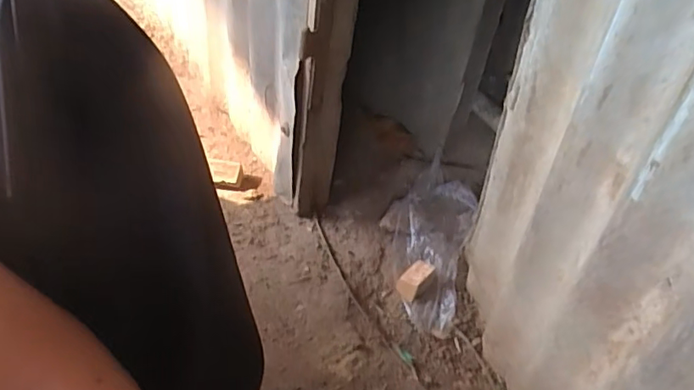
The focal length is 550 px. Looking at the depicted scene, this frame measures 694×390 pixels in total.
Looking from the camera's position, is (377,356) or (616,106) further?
(377,356)

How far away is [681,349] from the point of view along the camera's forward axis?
13.70 inches

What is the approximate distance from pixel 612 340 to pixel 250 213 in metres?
0.478

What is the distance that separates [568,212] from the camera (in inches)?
17.47

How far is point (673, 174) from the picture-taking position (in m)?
0.323

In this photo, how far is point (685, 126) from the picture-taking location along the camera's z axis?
306 millimetres

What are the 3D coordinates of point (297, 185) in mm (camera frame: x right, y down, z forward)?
(-65, -13, 718)

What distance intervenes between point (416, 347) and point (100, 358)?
439 millimetres

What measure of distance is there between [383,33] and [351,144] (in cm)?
18.9

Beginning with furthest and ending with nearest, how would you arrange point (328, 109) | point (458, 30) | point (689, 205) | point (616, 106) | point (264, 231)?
point (264, 231) → point (458, 30) → point (328, 109) → point (616, 106) → point (689, 205)

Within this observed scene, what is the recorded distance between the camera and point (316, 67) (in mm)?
558

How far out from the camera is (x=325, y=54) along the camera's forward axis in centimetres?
54.6

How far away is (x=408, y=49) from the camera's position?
703 millimetres

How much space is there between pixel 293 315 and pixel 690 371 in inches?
16.25

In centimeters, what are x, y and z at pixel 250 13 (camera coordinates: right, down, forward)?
(-11.2, -21.0, 63.8)

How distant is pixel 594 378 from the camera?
46.1 centimetres

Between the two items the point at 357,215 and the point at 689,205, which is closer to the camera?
the point at 689,205

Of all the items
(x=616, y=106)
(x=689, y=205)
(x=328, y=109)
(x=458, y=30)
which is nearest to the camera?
(x=689, y=205)

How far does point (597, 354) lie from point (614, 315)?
0.051m

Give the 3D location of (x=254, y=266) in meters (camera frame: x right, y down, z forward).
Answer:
(-0.116, 0.090, 0.691)

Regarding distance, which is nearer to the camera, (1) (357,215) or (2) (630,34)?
(2) (630,34)

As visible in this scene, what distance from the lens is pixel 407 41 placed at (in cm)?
69.9

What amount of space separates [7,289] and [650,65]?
0.375m
